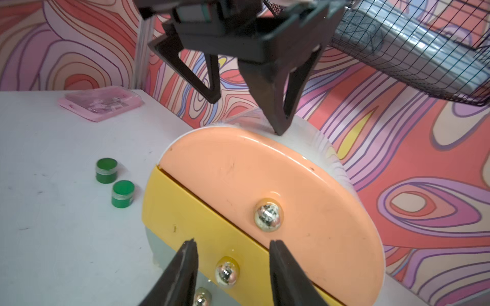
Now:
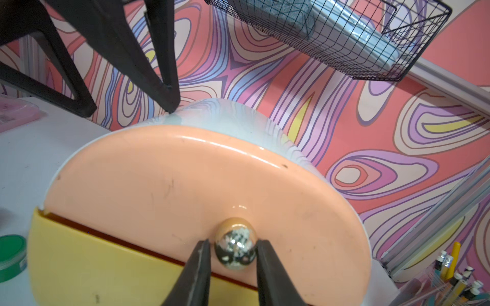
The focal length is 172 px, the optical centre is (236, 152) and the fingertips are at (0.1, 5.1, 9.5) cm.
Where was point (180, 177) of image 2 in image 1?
[238, 163]
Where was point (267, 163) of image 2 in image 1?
[299, 164]
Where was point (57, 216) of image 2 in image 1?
[165, 172]
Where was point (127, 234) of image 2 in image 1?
[200, 193]
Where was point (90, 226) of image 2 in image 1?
[181, 183]
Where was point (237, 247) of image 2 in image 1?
[267, 215]
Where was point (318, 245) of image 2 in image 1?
[333, 237]
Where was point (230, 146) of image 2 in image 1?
[274, 148]
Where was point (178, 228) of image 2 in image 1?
[231, 196]
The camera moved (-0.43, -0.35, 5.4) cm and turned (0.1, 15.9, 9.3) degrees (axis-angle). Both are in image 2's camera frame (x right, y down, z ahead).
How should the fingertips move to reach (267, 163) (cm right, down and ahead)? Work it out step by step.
Same point in image 1: (299, 164)
Lens distortion: small
Corrected for the turn = (299, 164) rotated by (-0.1, -15.9, -9.3) degrees = (250, 158)
Disparity in x = 250 - 267 = -17 px
Pixels from centre = 250 - 236 = 14 px
Depth = (focal length * move right - pixels from centre * move ahead) / disparity = (172 * (-0.43) - 14 * 5.4) / (-17) = (-73.96 - 75.6) / (-17) = -149.56 / (-17) = 8.8 cm
Right of the camera = (x - centre x) * depth / focal length = (267 - 236) * 8.8 / 172 = 1.6 cm
Down from the camera = (y - centre y) * depth / focal length = (163 - 152) * 8.8 / 172 = 0.6 cm
From the fingertips = (right, down, depth) - fingertips = (1.6, 0.6, 8.8) - (0.1, 5.1, 9.5) = (1.5, -4.5, -0.7) cm
Would closing now pinch that exact spot? no
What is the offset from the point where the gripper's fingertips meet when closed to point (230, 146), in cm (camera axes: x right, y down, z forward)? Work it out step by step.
Same point in image 1: (274, 148)
Lens distortion: small
Corrected for the turn = (274, 148) rotated by (-0.1, -15.9, -9.3) degrees = (225, 146)
Disparity in x = 225 - 230 = -5 px, too small to triangulate
Depth by eye: about 8.0 cm
Right of the camera = (x - centre x) * depth / focal length = (230 - 236) * 8.0 / 172 = -0.3 cm
Down from the camera = (y - centre y) * depth / focal length = (146 - 152) * 8.0 / 172 = -0.3 cm
From the fingertips = (right, down, depth) - fingertips = (-0.3, -0.3, 8.0) - (0.1, 5.1, 9.5) = (-0.4, -5.4, -1.5) cm
Would closing now pinch that exact spot? no
